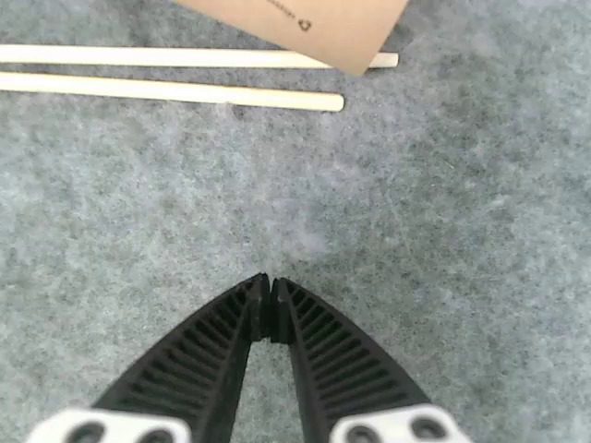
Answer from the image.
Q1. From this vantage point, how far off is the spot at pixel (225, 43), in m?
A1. 0.155 m.

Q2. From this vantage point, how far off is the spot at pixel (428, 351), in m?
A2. 0.158 m.

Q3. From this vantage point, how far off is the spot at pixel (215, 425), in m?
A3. 0.086 m.

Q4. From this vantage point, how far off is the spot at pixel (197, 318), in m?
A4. 0.107 m.

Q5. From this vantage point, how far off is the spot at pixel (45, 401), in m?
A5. 0.153 m.

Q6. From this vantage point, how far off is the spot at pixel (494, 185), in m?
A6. 0.157 m.

